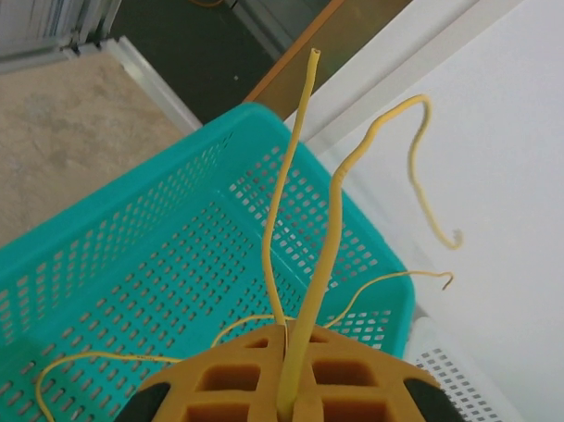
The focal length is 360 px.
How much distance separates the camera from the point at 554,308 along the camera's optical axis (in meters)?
0.414

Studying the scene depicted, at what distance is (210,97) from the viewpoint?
1.622m

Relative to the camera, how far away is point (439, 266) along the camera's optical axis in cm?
45.9

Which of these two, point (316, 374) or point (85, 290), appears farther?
point (85, 290)

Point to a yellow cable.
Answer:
[339,205]

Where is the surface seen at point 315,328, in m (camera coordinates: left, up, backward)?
(-0.008, -0.028, -0.085)

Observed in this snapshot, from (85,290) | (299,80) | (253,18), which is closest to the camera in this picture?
(85,290)

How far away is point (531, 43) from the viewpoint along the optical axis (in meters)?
0.312

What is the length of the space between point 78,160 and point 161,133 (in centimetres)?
9.7

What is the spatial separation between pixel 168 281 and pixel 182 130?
18.4 cm

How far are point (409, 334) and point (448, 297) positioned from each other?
155mm

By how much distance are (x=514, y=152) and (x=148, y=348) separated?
385 millimetres

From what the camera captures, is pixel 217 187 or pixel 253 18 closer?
pixel 217 187

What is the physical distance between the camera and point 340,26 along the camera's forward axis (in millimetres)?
373

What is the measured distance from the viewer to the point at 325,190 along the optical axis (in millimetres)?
370

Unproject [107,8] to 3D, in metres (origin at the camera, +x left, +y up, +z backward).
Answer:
(0.197, 0.228, -0.400)

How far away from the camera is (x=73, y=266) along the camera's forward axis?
22.8 cm

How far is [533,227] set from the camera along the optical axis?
0.382 metres
